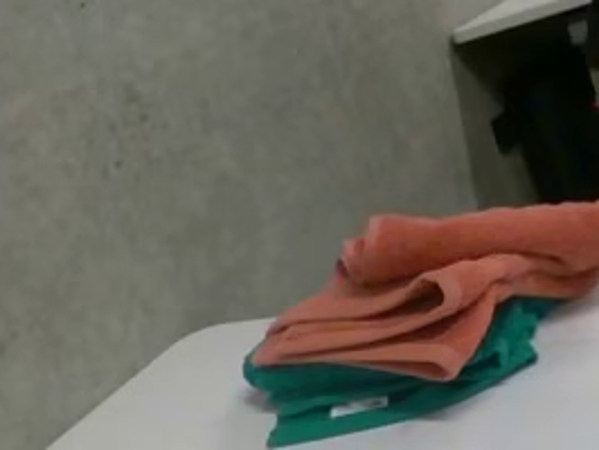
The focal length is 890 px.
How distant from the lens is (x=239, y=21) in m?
1.206

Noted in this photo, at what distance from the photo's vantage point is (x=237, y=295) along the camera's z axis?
111.2 centimetres

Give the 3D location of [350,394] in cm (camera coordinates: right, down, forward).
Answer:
(3.8, 12.7, 66.4)

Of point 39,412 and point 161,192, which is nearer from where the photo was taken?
point 39,412

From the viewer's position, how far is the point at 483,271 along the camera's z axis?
616 mm

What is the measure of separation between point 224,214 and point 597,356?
59.2 cm

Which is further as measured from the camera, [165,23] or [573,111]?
[573,111]

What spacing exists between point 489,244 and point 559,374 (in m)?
0.105

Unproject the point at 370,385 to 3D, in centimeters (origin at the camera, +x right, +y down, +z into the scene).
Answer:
(5.2, 11.9, 65.6)

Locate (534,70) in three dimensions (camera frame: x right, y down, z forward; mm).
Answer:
(518, -341, 1939)

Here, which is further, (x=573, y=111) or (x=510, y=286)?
(x=573, y=111)

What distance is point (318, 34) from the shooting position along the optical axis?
1.369m

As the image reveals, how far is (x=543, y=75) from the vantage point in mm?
1934

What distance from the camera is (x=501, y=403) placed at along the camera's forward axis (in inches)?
23.73

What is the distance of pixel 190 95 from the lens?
43.18 inches

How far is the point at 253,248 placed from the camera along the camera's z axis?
1.152 metres

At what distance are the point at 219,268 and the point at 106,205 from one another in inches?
7.47

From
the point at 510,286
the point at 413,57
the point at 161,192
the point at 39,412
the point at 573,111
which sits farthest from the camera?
the point at 573,111

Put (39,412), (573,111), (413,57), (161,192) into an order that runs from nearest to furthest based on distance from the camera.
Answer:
1. (39,412)
2. (161,192)
3. (413,57)
4. (573,111)

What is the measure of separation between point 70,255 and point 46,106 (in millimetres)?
155

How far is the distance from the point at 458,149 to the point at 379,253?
111.3 cm

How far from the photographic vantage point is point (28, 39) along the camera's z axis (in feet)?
2.951

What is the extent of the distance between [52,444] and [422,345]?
0.419 meters
